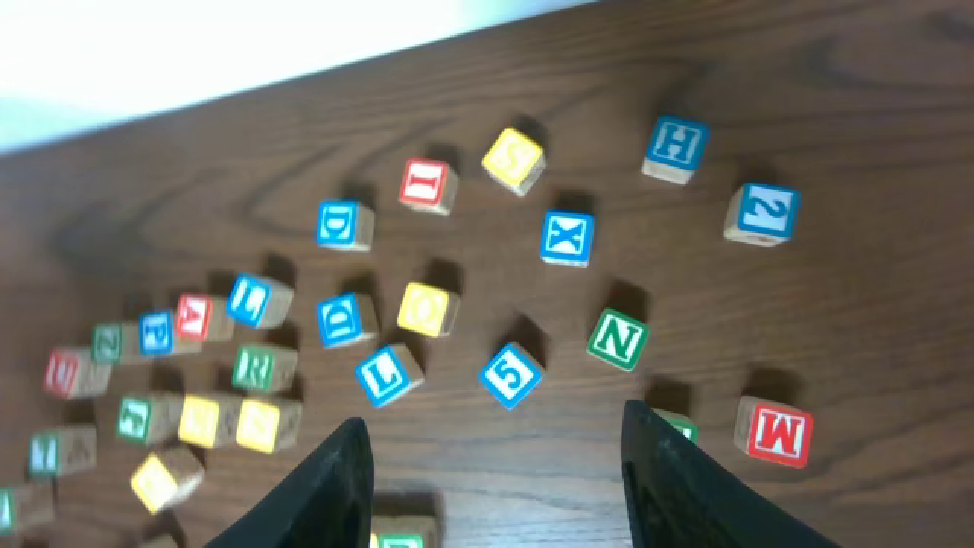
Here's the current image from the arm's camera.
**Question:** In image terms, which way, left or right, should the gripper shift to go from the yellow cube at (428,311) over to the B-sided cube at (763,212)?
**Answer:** right

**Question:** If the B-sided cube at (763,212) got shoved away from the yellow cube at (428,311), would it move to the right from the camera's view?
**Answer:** yes

